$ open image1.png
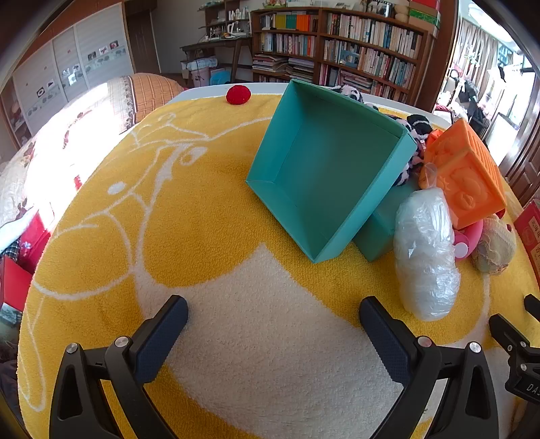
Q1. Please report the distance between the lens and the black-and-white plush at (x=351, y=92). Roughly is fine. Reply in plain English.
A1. About 0.13 metres.

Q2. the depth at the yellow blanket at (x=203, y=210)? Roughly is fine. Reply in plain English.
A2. The camera is 0.15 metres from the yellow blanket at (x=203, y=210).

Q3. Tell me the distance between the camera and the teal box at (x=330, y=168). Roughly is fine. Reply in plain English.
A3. About 0.13 metres from the camera.

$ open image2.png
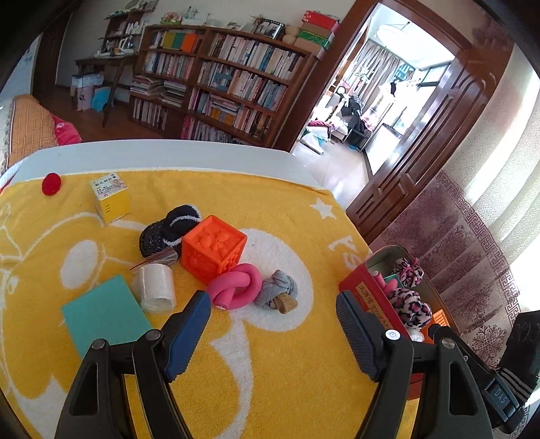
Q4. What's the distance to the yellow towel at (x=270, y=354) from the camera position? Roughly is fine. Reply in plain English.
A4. Looks like 0.20 metres.

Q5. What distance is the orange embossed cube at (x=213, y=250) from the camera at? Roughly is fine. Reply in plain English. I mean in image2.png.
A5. It's roughly 0.21 metres from the lens.

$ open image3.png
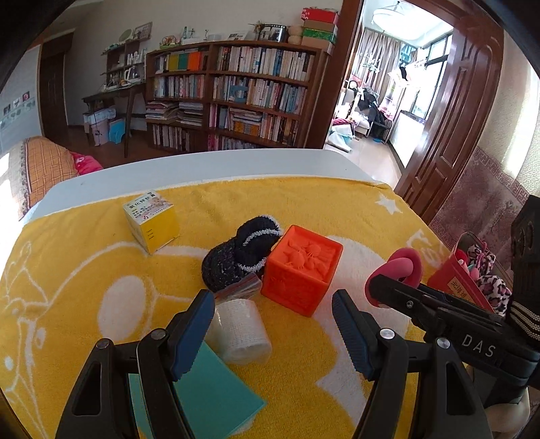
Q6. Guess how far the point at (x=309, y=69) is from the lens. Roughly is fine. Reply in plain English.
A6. Around 1.01 metres.

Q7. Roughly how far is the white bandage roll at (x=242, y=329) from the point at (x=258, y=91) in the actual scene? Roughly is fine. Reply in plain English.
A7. Approximately 1.56 metres.

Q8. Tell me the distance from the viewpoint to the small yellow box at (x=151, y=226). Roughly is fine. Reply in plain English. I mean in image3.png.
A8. 0.19 metres or so.

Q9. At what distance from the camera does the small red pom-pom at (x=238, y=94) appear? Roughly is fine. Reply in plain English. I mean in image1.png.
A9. Roughly 0.28 metres from the viewpoint.

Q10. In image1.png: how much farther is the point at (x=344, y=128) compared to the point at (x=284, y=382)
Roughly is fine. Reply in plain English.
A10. Looks like 0.03 metres.

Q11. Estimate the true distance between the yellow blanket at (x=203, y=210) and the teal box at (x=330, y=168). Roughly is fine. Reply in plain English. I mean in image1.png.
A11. Close to 0.10 metres.

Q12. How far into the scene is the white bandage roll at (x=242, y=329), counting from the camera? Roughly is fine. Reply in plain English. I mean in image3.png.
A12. It's roughly 0.13 metres from the lens.

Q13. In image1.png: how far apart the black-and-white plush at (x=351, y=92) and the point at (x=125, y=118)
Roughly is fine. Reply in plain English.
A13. 1.13 metres or so.

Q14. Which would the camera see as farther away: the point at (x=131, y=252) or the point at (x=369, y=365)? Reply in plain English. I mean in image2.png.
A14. The point at (x=131, y=252) is more distant.

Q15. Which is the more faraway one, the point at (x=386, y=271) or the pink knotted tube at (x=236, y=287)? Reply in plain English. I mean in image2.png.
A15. That's the point at (x=386, y=271).

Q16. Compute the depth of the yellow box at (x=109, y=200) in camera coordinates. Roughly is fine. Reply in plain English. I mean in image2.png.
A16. I'd say 0.20 metres.

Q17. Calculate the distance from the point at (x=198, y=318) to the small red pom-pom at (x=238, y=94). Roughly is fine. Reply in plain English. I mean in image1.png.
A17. About 0.33 metres apart.

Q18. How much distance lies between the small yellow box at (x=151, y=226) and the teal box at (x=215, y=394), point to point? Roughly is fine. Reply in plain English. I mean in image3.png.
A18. Somewhere around 0.16 metres.

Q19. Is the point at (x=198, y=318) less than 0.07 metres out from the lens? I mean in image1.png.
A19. no

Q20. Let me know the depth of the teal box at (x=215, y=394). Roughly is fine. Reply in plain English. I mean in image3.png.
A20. I'd estimate 0.10 metres.

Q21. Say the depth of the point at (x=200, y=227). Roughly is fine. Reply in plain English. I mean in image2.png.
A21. The point at (x=200, y=227) sits about 0.22 metres away.

